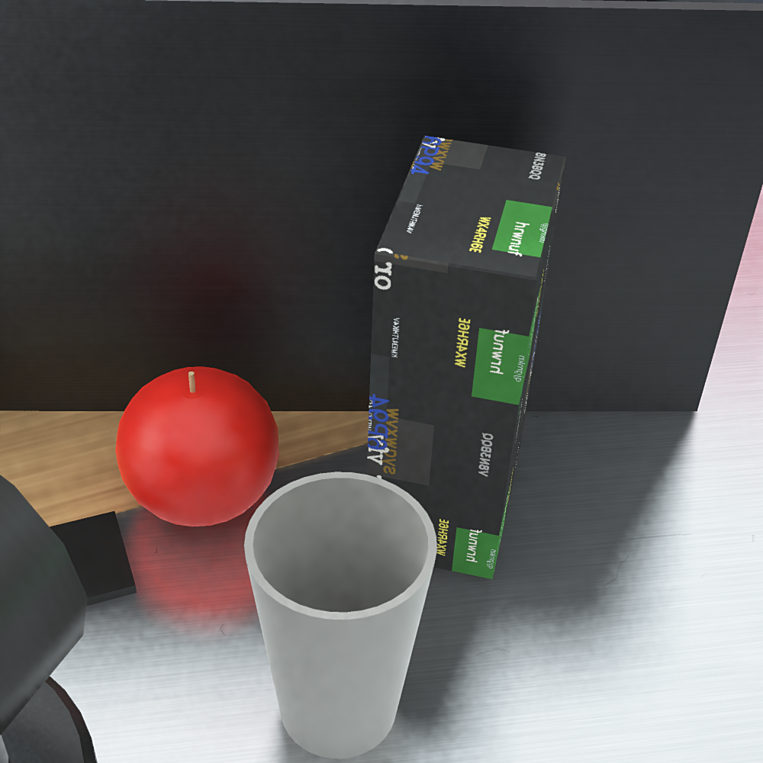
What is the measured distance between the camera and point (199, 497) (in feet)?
1.664

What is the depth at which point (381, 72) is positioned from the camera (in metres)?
0.482

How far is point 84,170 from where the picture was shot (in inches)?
20.01

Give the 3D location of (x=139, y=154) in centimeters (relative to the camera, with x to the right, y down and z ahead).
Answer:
(-10.4, -9.8, 50.4)

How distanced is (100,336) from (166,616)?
145mm

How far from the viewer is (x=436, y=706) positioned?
47.9cm

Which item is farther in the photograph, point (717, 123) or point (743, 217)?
point (743, 217)

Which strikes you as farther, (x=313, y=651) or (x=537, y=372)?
(x=537, y=372)

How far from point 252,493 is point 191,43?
0.634 feet

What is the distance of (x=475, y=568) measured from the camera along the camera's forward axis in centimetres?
52.5

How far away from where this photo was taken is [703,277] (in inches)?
21.99

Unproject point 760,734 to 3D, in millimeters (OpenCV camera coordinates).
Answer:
(153, 143, 474)

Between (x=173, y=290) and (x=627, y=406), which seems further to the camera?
(x=627, y=406)

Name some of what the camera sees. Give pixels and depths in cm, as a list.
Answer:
- cup (339, 569): 46.0 cm

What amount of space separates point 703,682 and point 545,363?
6.92 inches

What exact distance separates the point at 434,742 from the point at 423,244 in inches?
7.78

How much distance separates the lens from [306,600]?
46.4 centimetres

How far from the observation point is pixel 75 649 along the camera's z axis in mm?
494
